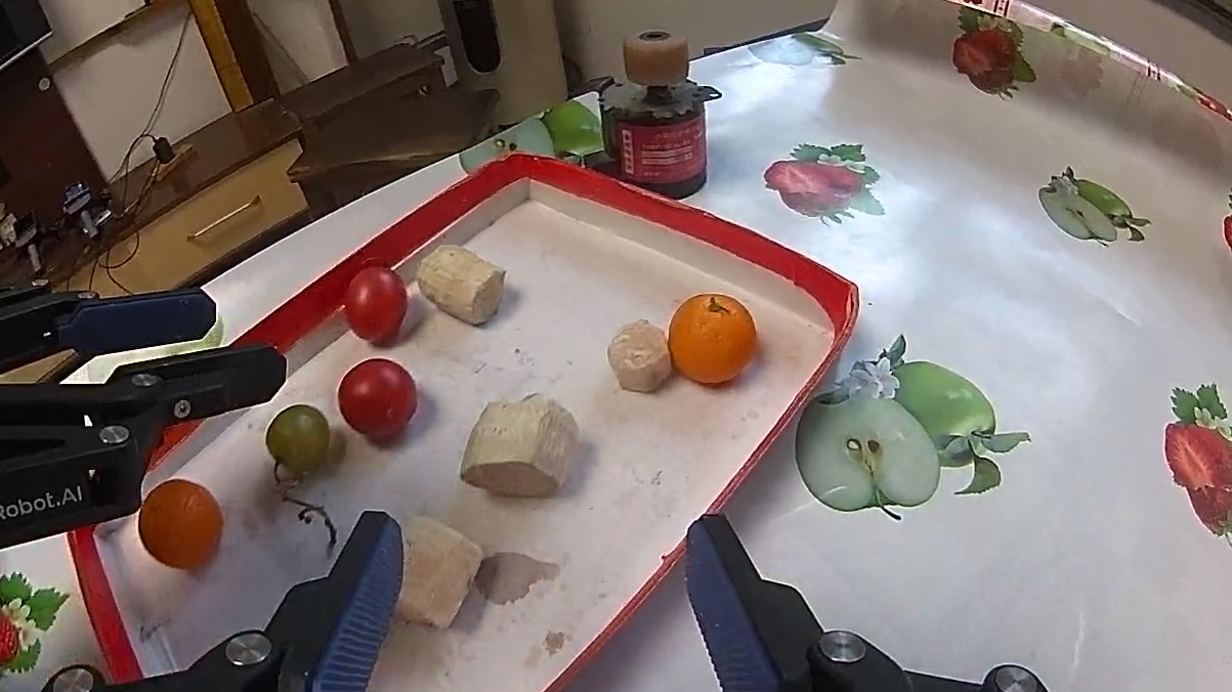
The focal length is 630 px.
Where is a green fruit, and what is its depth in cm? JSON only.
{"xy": [861, 451], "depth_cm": 21.4}
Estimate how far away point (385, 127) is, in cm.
116.2
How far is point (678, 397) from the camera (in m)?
0.24
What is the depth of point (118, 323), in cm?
17.8
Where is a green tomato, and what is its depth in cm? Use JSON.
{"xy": [298, 437], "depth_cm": 23.5}
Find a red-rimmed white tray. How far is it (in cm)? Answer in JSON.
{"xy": [594, 253], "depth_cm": 31.0}
